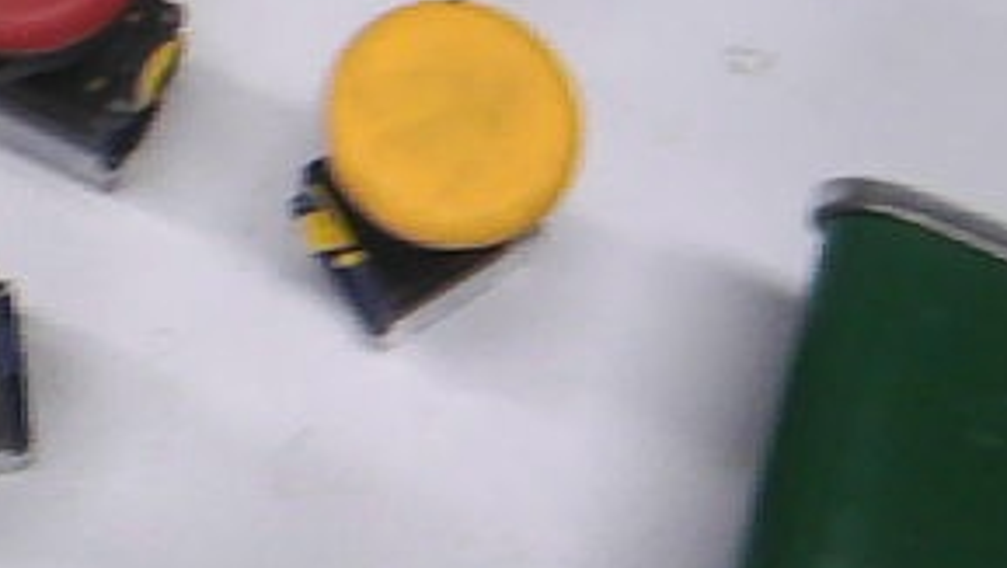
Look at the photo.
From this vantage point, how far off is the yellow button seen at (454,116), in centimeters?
I'd estimate 24.6cm.
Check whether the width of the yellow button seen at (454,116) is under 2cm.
no
